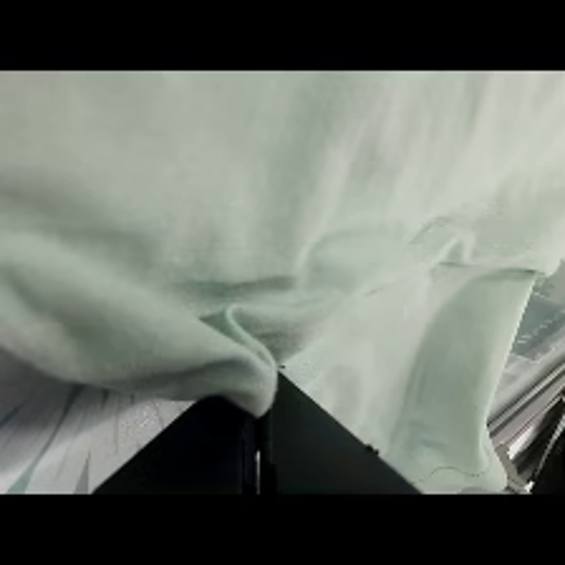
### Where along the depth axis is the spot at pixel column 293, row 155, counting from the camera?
142 millimeters

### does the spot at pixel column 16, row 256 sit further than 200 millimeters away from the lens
Nope

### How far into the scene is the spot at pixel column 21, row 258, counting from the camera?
107 millimeters

